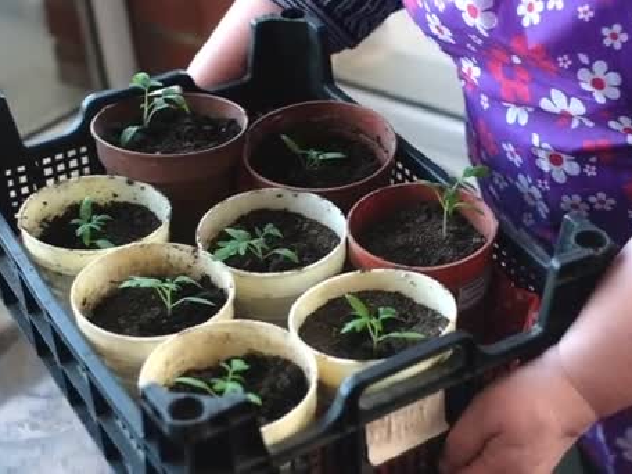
the red plastic pot at pixel (x=178, y=169)_width = 0.096 metres
the clay pot rim at pixel (x=146, y=338) actual length = 0.094 metres
the brown clay pot at pixel (x=446, y=275) size along longest axis = 0.108 metres
width across the white plastic pot at pixel (x=340, y=369) = 0.103 metres
the red plastic pot at pixel (x=178, y=169) depth from viewpoint = 1.140 metres
